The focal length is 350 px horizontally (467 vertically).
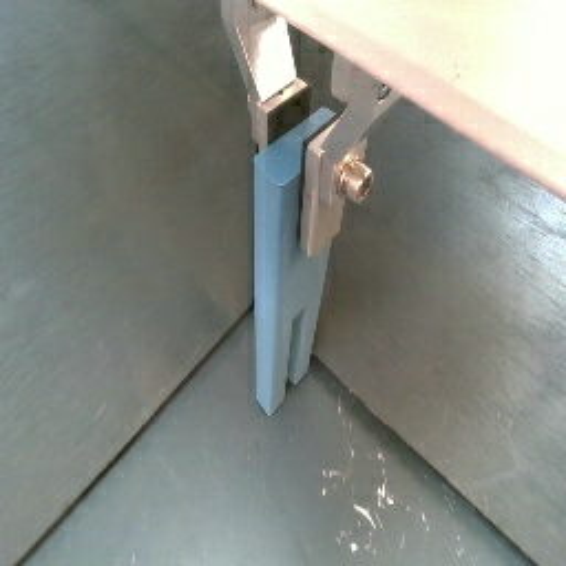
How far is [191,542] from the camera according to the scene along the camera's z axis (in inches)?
7.87

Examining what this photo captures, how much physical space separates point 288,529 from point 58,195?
202 millimetres

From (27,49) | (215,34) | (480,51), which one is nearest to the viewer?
(480,51)

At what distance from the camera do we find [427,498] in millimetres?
208

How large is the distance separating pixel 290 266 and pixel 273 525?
0.121m

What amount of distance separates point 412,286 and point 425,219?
1.26 inches

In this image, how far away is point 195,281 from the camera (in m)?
0.250

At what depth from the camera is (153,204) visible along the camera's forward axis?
23.4cm

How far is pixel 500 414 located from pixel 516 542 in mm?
51

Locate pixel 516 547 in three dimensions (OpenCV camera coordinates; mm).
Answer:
(133, 109, 190)

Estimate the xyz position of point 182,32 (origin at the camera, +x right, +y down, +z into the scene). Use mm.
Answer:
(-68, -137, 248)

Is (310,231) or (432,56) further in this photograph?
(310,231)

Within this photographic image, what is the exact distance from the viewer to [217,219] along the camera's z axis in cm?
26.0

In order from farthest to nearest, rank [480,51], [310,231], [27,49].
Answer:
1. [27,49]
2. [310,231]
3. [480,51]

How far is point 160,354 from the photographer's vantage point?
0.772 feet

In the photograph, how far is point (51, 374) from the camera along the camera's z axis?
201mm

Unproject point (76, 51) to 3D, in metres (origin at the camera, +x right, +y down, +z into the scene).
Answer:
(-0.123, -0.108, 0.211)

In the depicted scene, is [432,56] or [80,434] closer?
[432,56]

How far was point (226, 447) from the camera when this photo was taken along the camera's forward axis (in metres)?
0.227

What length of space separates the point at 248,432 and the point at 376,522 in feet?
0.292

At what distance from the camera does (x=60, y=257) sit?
0.672 ft

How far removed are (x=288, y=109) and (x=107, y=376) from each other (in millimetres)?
168

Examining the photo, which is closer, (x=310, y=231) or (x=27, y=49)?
(x=310, y=231)
